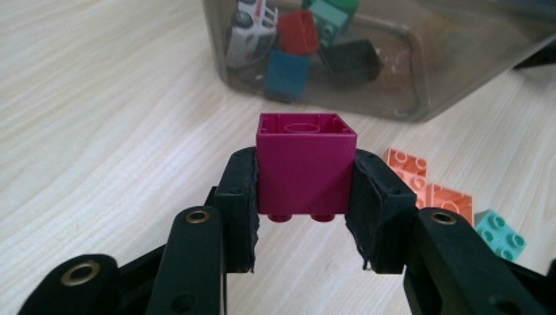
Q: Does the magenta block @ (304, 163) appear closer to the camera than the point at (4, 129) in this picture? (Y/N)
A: Y
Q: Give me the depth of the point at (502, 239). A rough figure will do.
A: 20 cm
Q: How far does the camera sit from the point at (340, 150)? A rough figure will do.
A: 9 cm
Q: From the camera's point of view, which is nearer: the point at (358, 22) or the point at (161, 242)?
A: the point at (358, 22)
